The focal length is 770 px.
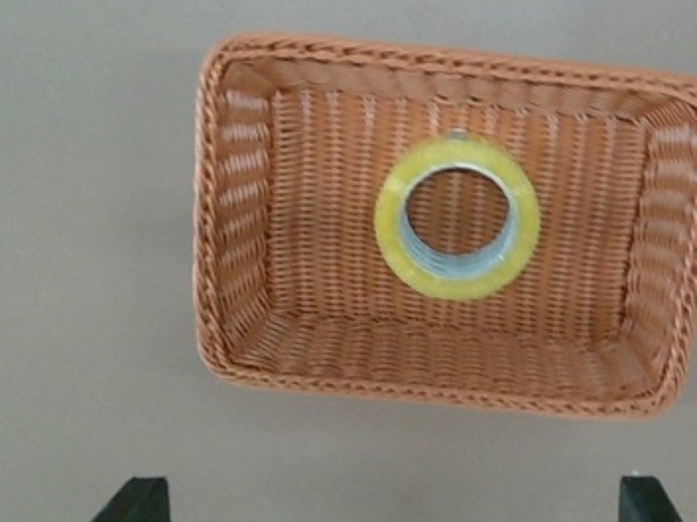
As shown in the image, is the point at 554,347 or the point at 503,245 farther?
the point at 554,347

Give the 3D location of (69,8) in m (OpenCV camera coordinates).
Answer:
(-0.196, -0.179, 0.555)

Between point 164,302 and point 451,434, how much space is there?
0.801 feet

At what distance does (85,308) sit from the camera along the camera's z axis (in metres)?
0.619

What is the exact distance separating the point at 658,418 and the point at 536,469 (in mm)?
104

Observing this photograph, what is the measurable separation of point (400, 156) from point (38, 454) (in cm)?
38.1

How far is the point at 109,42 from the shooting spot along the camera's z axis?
0.558m

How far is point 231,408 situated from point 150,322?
0.092m

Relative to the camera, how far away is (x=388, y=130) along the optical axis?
1.793 ft

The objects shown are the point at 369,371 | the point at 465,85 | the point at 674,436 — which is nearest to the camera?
the point at 465,85

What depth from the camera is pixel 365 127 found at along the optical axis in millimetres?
548

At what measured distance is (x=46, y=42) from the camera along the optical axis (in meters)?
0.564

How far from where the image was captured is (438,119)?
53.9cm

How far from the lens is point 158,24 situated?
0.550 meters

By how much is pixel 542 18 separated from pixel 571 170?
0.111m

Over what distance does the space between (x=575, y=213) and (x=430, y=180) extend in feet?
0.362

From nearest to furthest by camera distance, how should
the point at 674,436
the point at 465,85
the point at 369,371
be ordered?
the point at 465,85
the point at 369,371
the point at 674,436

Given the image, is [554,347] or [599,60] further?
[554,347]

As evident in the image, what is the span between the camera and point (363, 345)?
22.31 inches

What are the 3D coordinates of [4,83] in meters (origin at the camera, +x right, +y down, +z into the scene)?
(-0.246, -0.129, 0.576)

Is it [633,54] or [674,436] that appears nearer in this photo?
[633,54]

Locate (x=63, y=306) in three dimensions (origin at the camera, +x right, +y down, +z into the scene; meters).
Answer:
(-0.216, 0.033, 0.621)

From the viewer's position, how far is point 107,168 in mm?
585
